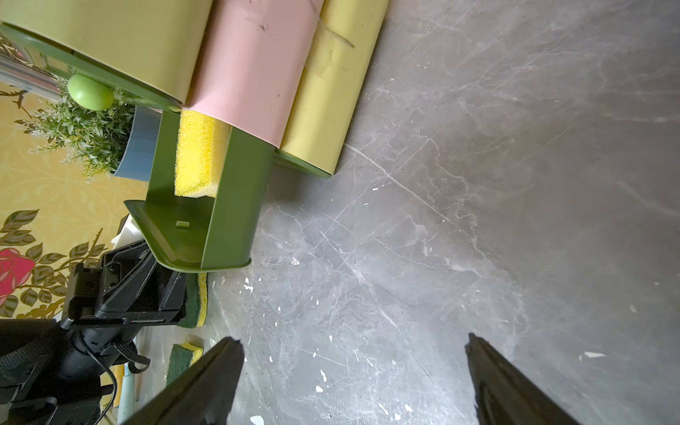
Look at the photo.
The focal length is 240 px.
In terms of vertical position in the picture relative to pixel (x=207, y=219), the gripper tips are further down.
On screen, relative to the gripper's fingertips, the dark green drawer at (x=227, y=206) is higher.
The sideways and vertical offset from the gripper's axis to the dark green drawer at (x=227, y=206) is 98 millimeters left and 7 millimeters up.
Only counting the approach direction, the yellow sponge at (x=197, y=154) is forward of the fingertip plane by 159 millimeters.
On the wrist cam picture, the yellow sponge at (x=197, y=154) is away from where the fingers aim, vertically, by 34 millimeters up.
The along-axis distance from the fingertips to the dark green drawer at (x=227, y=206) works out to 112 millimeters.
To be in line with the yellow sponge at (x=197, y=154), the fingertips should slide 142 millimeters left.
